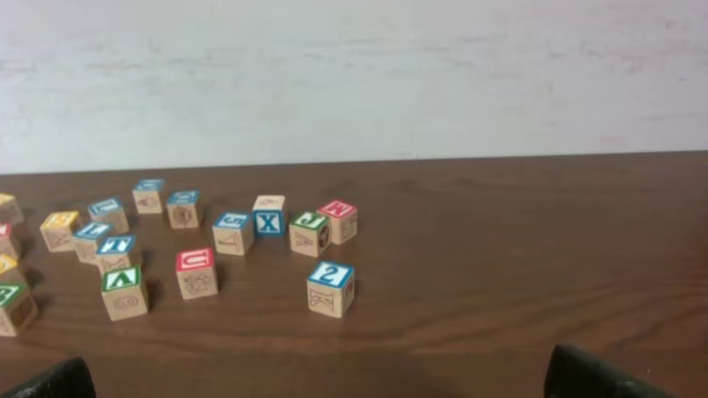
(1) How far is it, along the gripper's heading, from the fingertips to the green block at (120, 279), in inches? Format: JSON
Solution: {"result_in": 9.3}
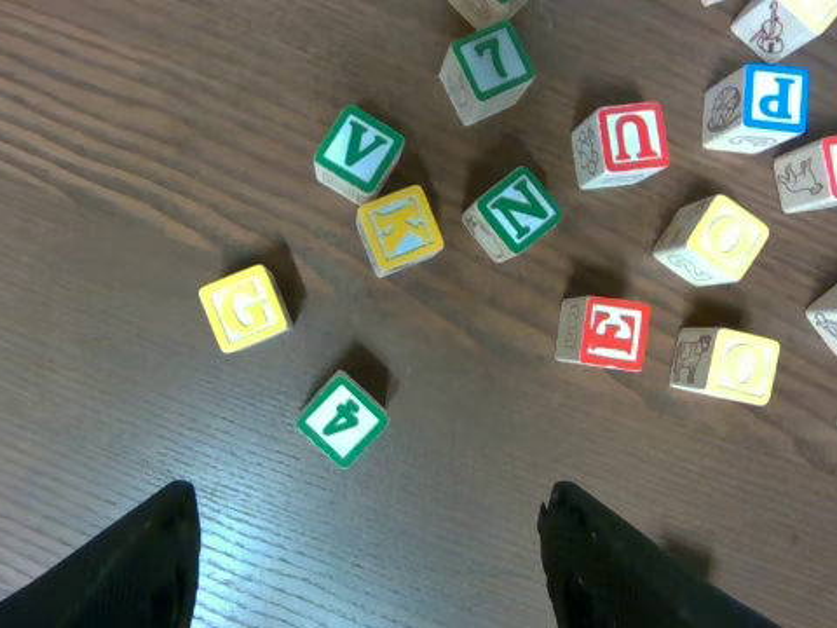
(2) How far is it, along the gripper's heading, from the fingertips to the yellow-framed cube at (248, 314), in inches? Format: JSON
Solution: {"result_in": 5.7}
